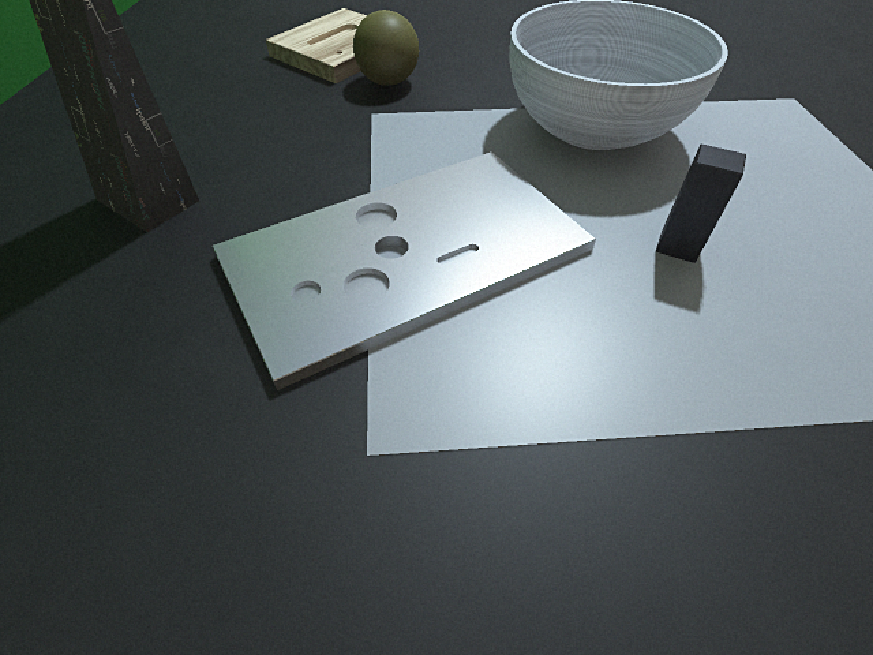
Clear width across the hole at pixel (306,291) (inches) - 0.6 inches
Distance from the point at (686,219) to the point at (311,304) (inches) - 8.6 inches
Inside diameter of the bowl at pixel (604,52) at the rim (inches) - 5.6 inches
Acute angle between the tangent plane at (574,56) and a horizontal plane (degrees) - 59 degrees
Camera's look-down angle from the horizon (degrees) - 51 degrees
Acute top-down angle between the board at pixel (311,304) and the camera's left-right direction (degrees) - 30 degrees
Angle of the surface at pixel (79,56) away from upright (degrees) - 12 degrees
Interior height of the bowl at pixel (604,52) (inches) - 2.4 inches
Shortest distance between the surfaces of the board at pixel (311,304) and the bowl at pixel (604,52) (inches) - 1.6 inches
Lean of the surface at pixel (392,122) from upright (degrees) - 90 degrees
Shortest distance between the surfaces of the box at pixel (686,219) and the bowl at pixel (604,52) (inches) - 2.2 inches
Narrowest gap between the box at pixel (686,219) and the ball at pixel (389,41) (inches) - 10.0 inches
